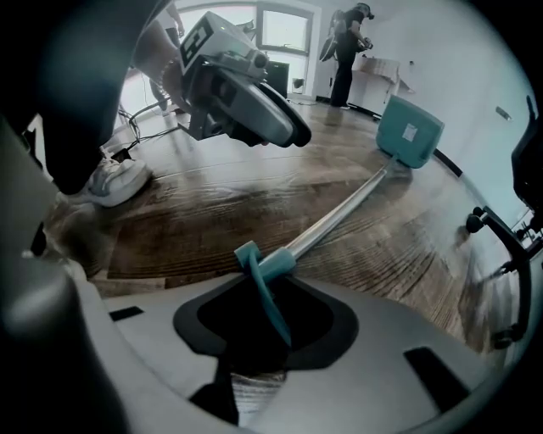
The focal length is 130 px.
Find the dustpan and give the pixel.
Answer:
(339,214)

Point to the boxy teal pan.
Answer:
(410,129)

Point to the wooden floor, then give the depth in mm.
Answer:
[212, 221], 153 mm

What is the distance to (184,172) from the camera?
0.223 meters

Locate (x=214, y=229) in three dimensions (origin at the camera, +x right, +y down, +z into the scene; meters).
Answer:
(-0.067, 0.019, 0.146)

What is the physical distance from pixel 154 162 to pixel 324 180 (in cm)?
42.0

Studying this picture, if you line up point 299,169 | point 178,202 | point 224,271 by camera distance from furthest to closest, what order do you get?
point 299,169 → point 178,202 → point 224,271

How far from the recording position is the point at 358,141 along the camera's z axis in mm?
417

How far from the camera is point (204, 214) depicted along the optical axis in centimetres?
16.0

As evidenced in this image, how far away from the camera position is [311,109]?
0.856 m

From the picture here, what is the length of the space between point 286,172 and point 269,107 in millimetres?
143

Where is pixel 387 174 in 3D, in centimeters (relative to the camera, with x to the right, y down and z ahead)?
(31.0, -10.5, 26.2)

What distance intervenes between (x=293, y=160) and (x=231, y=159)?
13.1 centimetres

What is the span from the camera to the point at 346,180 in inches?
8.76

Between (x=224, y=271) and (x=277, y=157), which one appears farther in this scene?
(x=277, y=157)

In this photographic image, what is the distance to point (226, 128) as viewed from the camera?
15.4cm

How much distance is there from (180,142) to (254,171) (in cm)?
32.5

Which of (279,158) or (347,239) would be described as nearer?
(347,239)

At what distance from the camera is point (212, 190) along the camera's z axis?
0.190 meters

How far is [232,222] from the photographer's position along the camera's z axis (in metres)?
0.153
